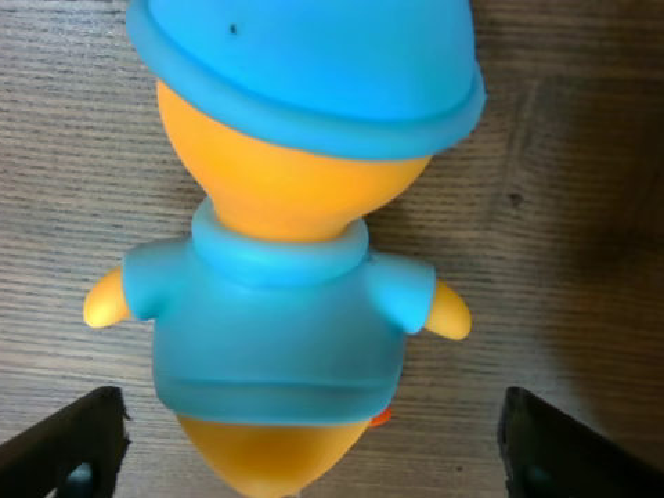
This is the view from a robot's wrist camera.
hey which is further back, the duck at (292, 263) or point (86, 262)
A. point (86, 262) B. the duck at (292, 263)
A.
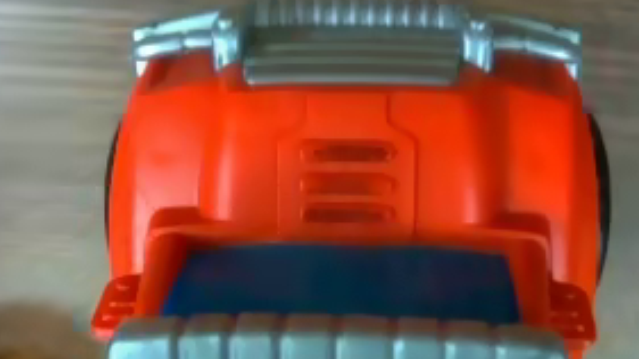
hey which is further back, point (587, 101) or the truck at (355, 207)
A. point (587, 101) B. the truck at (355, 207)
A.
